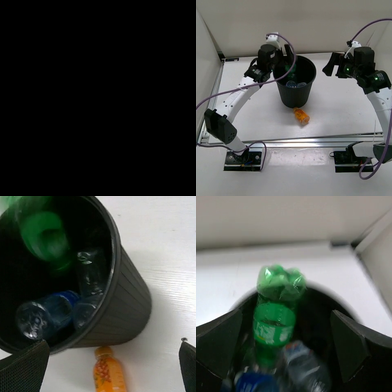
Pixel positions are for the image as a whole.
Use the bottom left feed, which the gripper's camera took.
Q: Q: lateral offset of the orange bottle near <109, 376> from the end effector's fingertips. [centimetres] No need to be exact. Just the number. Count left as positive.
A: 2
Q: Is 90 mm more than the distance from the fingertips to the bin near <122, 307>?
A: no
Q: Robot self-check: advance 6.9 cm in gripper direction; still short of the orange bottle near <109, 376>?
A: yes
